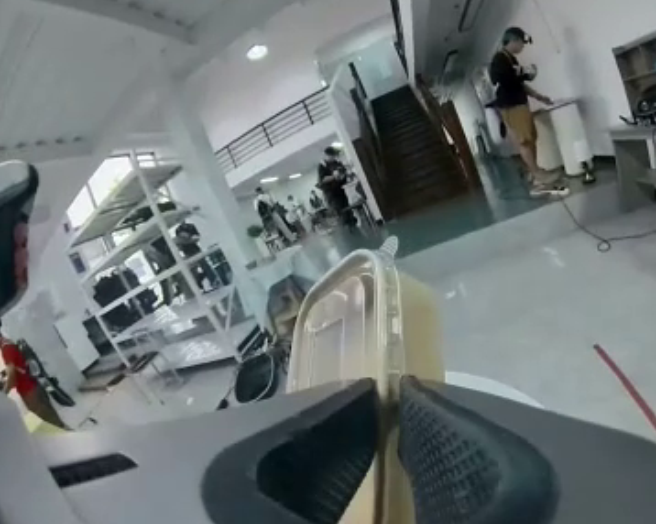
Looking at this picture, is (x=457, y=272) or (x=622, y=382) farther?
(x=457, y=272)

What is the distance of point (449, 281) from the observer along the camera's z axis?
2.214 m

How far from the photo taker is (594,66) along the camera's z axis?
1534 mm

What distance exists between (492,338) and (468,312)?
34.7cm

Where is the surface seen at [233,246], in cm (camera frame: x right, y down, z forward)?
(-94.5, -14.8, 279.4)

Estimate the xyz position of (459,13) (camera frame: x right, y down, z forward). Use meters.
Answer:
(1.903, -3.990, 3.143)

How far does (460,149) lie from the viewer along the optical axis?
363.3 centimetres

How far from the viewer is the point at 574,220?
1766 millimetres

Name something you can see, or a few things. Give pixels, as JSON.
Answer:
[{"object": "container", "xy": [352, 317]}]

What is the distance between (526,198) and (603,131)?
1.227 metres

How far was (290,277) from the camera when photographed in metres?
2.536

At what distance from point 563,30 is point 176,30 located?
3.858m

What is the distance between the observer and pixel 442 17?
127.26 inches

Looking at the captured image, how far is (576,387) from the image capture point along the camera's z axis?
2.667 ft

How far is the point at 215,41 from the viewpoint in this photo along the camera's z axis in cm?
218.5

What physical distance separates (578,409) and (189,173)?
337.6 cm

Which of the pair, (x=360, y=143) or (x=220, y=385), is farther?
(x=360, y=143)

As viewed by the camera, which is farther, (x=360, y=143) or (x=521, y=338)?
(x=360, y=143)
